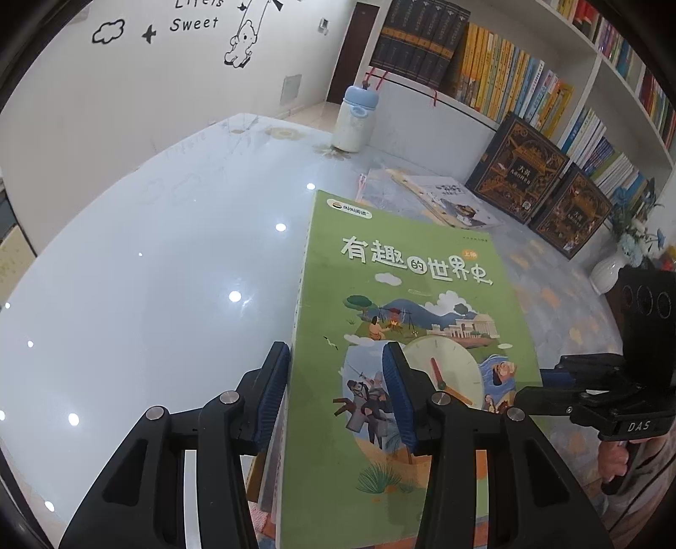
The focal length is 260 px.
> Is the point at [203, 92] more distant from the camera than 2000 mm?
No.
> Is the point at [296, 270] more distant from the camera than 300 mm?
No.
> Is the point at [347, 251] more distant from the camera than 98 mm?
Yes.
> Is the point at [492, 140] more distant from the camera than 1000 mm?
No.
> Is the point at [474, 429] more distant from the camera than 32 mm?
Yes.
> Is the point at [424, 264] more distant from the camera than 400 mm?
No.
